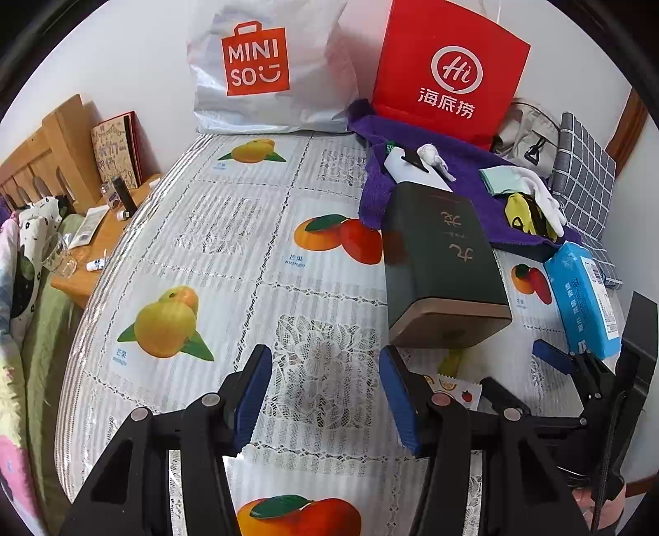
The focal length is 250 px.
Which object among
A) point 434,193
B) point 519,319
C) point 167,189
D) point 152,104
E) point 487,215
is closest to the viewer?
point 434,193

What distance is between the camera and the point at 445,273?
0.15 m

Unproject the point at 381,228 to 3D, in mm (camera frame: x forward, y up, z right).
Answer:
(234, 56, 53)

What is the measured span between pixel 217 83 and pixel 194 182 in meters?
0.15

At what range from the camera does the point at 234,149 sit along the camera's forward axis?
293 mm

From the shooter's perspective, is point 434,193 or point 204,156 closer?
point 434,193

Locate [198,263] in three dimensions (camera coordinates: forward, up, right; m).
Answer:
(0.203, 0.020, -0.112)

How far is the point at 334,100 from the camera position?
0.913 ft

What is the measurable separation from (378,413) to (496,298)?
113mm

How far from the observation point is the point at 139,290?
182 mm

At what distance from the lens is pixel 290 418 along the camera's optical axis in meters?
0.15

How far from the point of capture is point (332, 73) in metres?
0.23

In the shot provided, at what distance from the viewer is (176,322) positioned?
0.17 metres

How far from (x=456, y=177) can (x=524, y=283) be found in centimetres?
18.0

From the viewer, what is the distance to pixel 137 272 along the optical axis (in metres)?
0.19

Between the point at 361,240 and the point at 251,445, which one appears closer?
the point at 251,445

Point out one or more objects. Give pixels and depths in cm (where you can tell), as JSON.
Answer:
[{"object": "wooden nightstand", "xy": [99, 248]}, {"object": "dark green box", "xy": [441, 264], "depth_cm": 15.0}, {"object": "blue tissue pack", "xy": [585, 297]}, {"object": "purple towel", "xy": [466, 165], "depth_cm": 33.8}, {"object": "red bag", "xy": [449, 70]}, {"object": "mint cloth", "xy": [496, 179], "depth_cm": 30.0}]

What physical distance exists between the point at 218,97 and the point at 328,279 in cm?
29.7
